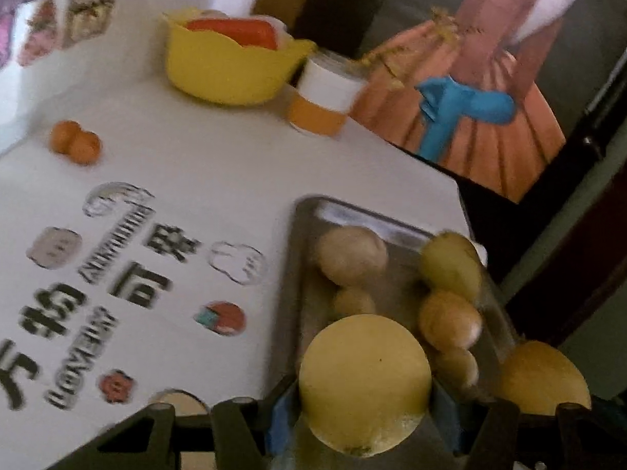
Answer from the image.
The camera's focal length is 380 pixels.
Prompt: how wide the round yellow fruit at pixel (365, 371) is (inches)?
Response: 1.9

Prompt: Give me the range from the camera to the orange-and-white cup at pixel (331, 82). Measure in inches.
Response: 16.5

Prompt: The yellow bowl at pixel (208, 66) and the round yellow fruit at pixel (365, 371): which is further from the camera?
Response: yellow bowl

Prompt: From this vantage point, how far off is the metal tray at pixel (422, 457) (inches)?
Response: 8.3

Prompt: Estimate the real-world distance between the metal tray at pixel (422, 457) and the orange-and-white cup at pixel (331, 82). Measure in inches.
Response: 16.5

